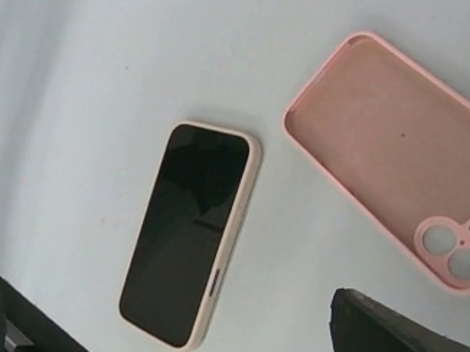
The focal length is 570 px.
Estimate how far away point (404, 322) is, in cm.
11.7
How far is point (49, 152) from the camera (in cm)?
50.0
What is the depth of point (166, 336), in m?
0.38
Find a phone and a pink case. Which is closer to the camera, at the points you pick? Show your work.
Phone: pixel (209, 165), depth: about 37.4 cm
Pink case: pixel (464, 196), depth: about 28.1 cm
Comparison: 28.1 < 37.4
Answer: pink case
